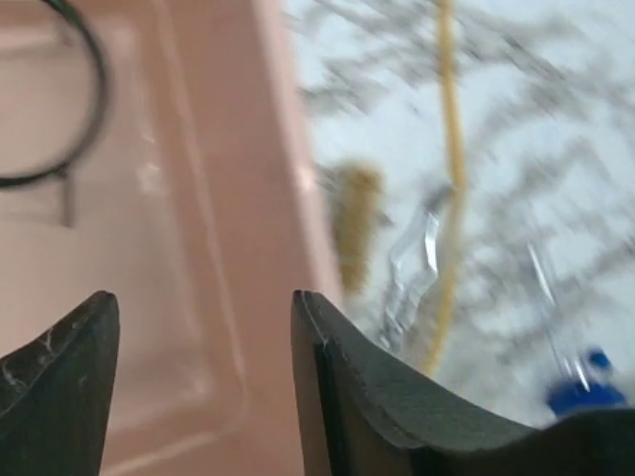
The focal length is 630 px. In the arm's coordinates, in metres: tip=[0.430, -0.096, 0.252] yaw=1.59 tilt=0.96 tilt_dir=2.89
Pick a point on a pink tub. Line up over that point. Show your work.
Pink tub: at (274, 117)
Spot straight below the gripper: (79, 274)
Gap right in the picture ≈ 0.061 m
Gap up in the picture ≈ 0.069 m
Picture right, in the arm's axes = (cos(yaw), sin(yaw)) = (cos(1.59), sin(1.59)) = (-0.019, 1.000)
Picture up, in the arm's axes = (-sin(yaw), cos(yaw)) = (-1.000, -0.019)
Move = gap right × picture right + gap up × picture up = 0.061 × (-0.019, 1.000) + 0.069 × (-1.000, -0.019) = (-0.070, 0.060) m
Target = tip + move = (0.430, -0.096) + (-0.070, 0.060) = (0.360, -0.036) m
Length of the move = √((-0.070)² + 0.060²) = 0.092 m
Lined up to begin with (within 0.02 m)? 0.092 ≥ 0.02, so no
